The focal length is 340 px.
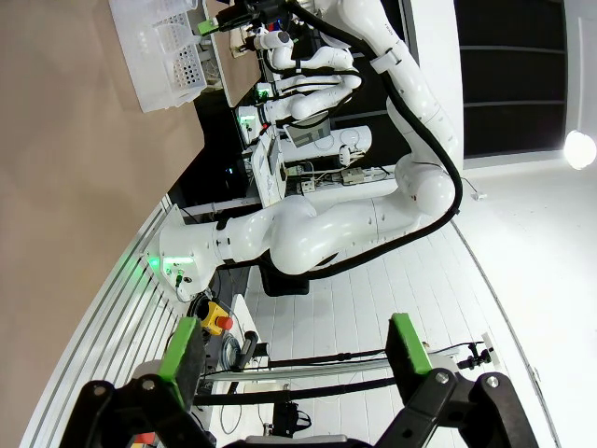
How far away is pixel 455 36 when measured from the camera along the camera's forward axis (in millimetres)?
3544

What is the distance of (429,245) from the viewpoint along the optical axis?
359.2 cm

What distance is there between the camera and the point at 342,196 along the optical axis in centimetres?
500.3

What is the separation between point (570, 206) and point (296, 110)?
3984 millimetres

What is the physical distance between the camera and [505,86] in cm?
394.4

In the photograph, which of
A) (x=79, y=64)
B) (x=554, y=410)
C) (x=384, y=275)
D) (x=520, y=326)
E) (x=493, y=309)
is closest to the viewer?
(x=79, y=64)

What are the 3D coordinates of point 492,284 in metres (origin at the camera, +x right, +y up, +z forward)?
(1.914, -0.530, 2.891)

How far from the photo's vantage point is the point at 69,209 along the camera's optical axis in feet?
1.172

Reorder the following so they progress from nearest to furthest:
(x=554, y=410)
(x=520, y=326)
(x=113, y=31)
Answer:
1. (x=113, y=31)
2. (x=554, y=410)
3. (x=520, y=326)

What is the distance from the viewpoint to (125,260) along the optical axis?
0.670 m

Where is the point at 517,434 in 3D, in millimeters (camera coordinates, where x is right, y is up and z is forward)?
(62, -57, 67)

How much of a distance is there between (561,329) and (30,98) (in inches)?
137.20

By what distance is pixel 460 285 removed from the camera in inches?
119.43

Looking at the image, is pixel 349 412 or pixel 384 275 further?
pixel 384 275

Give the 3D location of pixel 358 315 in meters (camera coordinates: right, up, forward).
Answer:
(0.579, -0.800, 3.076)

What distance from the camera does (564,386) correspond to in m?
1.862

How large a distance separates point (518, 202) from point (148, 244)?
172.99 inches

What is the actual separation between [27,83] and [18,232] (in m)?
0.180

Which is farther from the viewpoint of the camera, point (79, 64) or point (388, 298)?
point (388, 298)

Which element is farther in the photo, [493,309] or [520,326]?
[493,309]

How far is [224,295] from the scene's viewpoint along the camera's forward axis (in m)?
1.090

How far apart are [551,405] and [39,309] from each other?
9.796 ft

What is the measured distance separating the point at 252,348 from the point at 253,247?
0.458m
